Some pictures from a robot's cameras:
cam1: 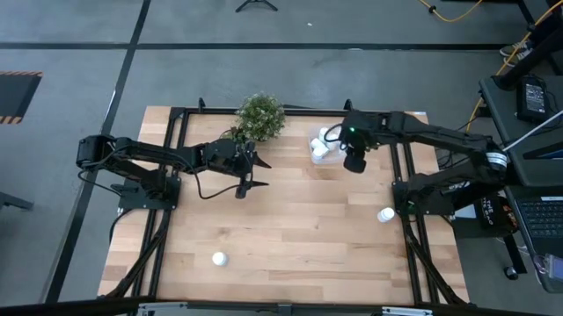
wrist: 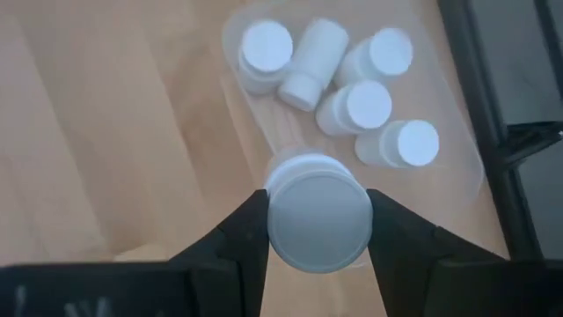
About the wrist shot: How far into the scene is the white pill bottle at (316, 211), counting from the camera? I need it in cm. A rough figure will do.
9 cm
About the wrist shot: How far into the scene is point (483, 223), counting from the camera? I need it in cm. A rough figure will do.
32 cm
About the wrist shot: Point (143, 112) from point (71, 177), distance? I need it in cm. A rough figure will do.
8 cm
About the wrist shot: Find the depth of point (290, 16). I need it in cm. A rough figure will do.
28 cm
